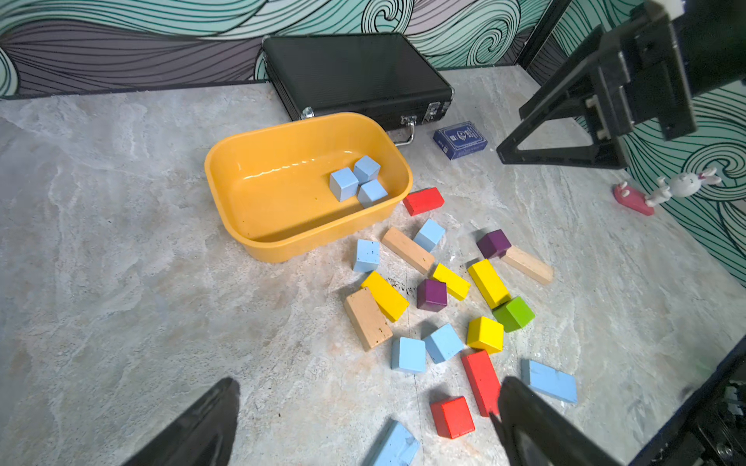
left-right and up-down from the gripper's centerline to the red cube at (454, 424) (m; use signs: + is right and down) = [+0.086, +0.185]
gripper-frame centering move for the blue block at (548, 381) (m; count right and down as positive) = [+0.216, +0.199]
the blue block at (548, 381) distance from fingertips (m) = 0.327
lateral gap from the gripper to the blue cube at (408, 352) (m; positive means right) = +0.043
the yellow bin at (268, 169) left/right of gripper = left
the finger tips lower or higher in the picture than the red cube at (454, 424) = higher
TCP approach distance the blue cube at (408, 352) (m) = 0.138
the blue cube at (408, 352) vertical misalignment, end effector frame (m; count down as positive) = +0.144
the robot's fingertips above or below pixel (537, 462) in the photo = above
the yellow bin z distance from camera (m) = 0.386
